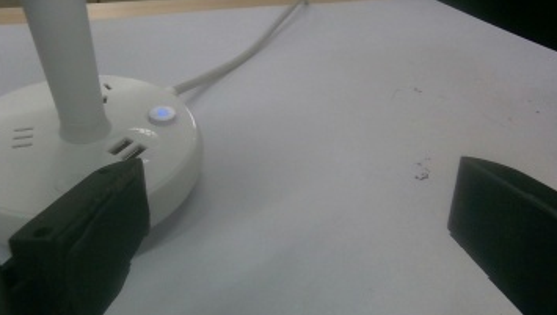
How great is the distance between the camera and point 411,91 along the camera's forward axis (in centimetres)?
33.2

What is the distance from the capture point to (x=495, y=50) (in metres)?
0.467

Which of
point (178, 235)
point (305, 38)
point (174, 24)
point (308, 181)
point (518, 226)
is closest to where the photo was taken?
point (518, 226)

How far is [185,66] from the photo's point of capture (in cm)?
28.9

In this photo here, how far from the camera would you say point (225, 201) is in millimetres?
190

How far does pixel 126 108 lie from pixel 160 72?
99mm

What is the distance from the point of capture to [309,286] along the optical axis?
162 mm

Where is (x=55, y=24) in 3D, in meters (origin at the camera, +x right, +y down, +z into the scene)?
(-0.086, -0.052, 0.126)

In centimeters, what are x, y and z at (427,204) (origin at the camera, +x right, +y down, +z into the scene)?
(9.4, 3.0, 22.0)

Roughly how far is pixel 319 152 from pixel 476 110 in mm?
188

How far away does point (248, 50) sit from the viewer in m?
0.323

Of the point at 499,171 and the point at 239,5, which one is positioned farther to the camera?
the point at 239,5

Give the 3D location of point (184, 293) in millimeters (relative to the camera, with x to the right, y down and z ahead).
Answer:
(-41, 60, 148)

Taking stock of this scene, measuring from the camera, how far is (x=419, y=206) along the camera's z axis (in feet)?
0.711

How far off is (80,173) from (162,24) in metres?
0.245

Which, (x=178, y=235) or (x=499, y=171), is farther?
(x=178, y=235)

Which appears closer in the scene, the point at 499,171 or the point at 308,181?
the point at 499,171

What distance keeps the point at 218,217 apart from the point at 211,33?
234mm

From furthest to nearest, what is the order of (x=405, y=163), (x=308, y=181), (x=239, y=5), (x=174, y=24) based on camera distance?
(x=239, y=5)
(x=174, y=24)
(x=405, y=163)
(x=308, y=181)

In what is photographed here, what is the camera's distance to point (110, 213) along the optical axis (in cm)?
6.5

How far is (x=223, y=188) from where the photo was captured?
0.646ft

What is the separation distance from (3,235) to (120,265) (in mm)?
99

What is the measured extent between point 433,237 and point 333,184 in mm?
64
